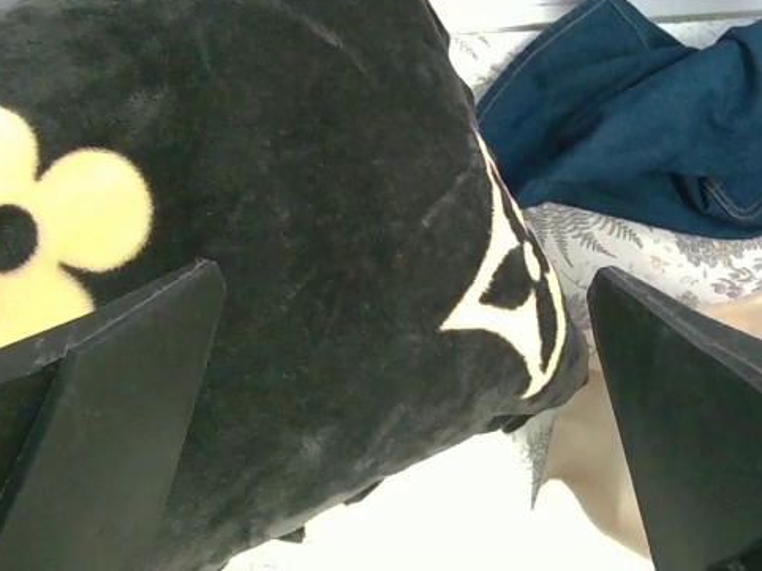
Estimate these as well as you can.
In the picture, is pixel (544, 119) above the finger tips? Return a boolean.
true
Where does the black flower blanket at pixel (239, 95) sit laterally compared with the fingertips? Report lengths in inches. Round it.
left by 3 in
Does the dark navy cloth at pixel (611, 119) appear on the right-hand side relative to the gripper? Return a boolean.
true
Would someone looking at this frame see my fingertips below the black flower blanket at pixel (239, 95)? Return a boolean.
true
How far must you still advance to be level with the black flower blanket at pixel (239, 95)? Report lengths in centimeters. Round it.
~13 cm
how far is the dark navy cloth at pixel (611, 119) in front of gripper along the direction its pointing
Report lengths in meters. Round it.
~0.28 m
